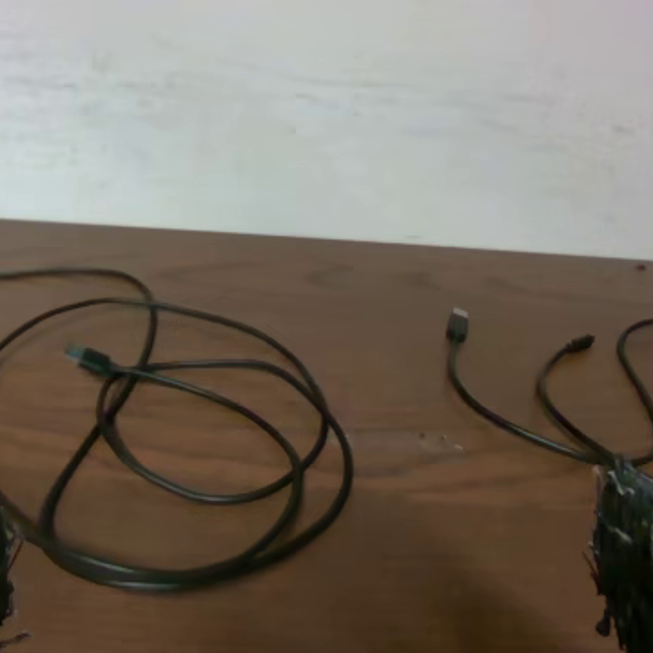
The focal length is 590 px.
What distance along the pointing axis separates the jaws from the small plug located at (459, 318)? Round it.
Answer:
around 36 cm
Do we move right or left to line up with the small plug located at (459, 318)?
Answer:
right
